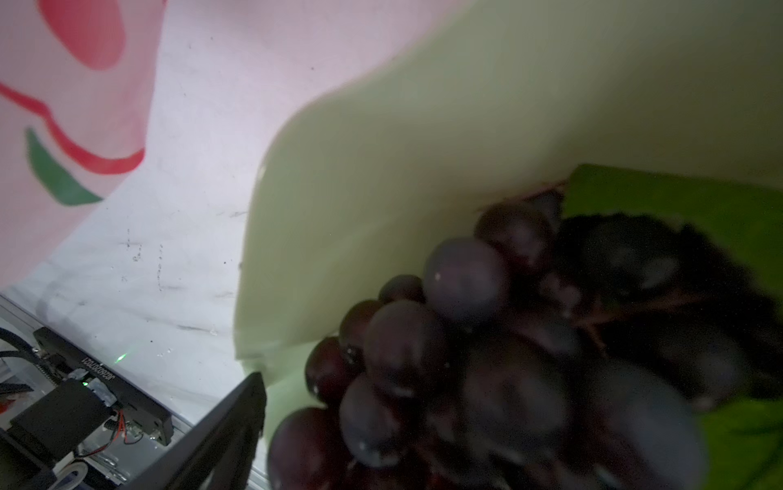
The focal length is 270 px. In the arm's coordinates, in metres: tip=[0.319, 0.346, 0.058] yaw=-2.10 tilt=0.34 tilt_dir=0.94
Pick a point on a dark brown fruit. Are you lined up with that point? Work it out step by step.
Dark brown fruit: pixel (308, 458)
Spot straight below the gripper: (407, 308)
Gap right in the picture ≈ -0.009 m
Gap up in the picture ≈ 0.007 m, ignoring height (the point only appears below the landing spot because of the viewpoint)
Picture right, in the arm's axes = (cos(yaw), sin(yaw)) = (cos(-2.10), sin(-2.10)) = (-0.505, -0.863)
Picture up, in the arm's axes = (-sin(yaw), cos(yaw)) = (0.863, -0.505)
Move = gap right × picture right + gap up × picture up = -0.009 × (-0.505, -0.863) + 0.007 × (0.863, -0.505) = (0.011, 0.004) m
Goal = tip + move = (0.319, 0.346) + (0.011, 0.004) = (0.330, 0.350) m
Distance to move = √(0.011² + 0.004²) = 0.012 m
Lined up (within 0.02 m)? 0.012 < 0.02, so yes
